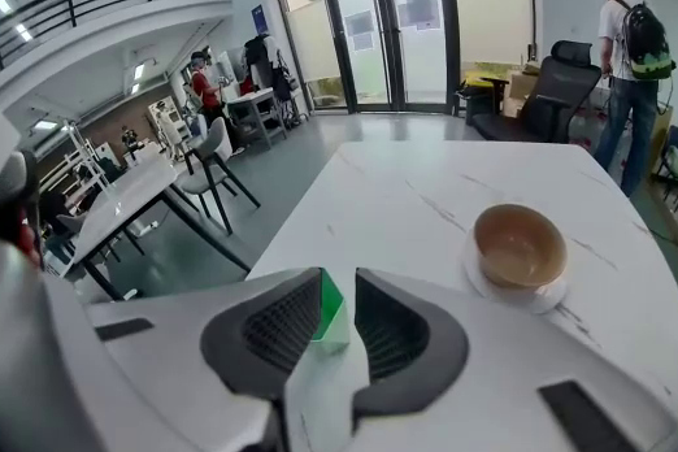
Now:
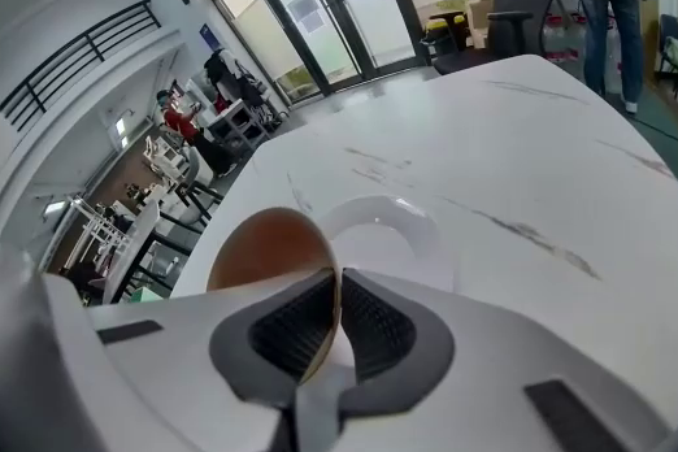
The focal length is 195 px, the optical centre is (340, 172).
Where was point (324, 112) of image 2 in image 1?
[344, 128]
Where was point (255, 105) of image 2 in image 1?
[280, 99]
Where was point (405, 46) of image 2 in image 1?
[439, 91]
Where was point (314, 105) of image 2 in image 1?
[336, 118]
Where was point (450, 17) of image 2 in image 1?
[497, 84]
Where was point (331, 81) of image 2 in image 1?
[360, 101]
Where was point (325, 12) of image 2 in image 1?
[378, 36]
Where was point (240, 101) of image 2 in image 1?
[270, 91]
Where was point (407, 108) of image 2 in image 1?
[503, 160]
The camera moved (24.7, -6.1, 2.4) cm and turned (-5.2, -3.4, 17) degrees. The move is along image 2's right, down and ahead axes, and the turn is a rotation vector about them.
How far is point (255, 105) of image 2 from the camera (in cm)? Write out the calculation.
Same point in image 1: (280, 99)
Lens distortion: too large to triangulate
Depth ≈ 292.8 cm
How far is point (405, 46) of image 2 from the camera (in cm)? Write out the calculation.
Same point in image 1: (439, 91)
Lens distortion: too large to triangulate
Depth ≈ 215.8 cm
